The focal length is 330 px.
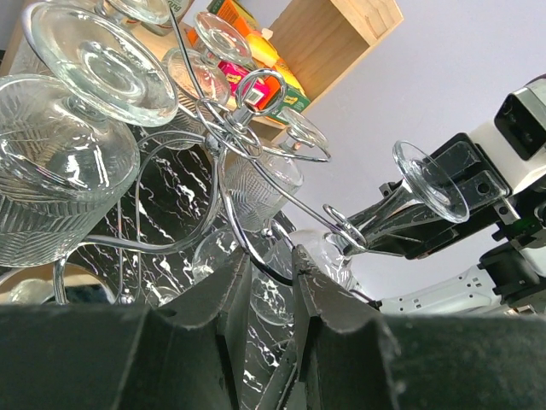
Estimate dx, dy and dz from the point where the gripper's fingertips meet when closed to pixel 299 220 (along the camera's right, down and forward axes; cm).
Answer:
(7.1, 1.6, 78.6)

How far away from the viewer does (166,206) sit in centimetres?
60.8

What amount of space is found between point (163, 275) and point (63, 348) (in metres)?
0.516

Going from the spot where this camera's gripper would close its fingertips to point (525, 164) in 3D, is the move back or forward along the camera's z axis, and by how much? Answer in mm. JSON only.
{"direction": "forward", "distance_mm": 92}

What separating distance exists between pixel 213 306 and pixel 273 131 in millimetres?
631

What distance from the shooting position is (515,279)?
20.86 inches

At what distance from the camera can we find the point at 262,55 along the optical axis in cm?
53.3

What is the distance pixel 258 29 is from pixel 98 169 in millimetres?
474

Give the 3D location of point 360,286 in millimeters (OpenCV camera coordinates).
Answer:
(251, 228, 968)

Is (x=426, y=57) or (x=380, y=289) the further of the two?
(x=380, y=289)

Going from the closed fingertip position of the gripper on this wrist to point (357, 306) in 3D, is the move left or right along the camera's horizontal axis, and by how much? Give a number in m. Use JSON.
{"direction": "right", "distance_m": 0.022}

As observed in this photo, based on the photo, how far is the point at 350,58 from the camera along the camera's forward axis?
59.0 centimetres

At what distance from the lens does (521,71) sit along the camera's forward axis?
0.650m

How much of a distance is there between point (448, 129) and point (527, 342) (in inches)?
31.87

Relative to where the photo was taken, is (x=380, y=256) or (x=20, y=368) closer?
(x=20, y=368)

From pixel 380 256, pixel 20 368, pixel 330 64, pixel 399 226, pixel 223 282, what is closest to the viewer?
pixel 20 368

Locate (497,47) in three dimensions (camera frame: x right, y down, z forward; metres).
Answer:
(0.444, -0.319, 0.654)

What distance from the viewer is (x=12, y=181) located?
13.8 cm

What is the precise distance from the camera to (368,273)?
956 millimetres

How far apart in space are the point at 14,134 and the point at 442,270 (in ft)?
2.995

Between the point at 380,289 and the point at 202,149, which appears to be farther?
the point at 380,289

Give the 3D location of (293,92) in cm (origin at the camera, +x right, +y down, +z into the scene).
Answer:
(3.3, -20.2, 58.1)

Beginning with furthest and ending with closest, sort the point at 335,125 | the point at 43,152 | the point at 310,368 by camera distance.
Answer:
1. the point at 335,125
2. the point at 43,152
3. the point at 310,368

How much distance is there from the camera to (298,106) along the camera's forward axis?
2.010ft

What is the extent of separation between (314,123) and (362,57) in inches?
10.62

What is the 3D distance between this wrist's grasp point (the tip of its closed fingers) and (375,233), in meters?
0.137

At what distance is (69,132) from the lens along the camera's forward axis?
0.149 meters
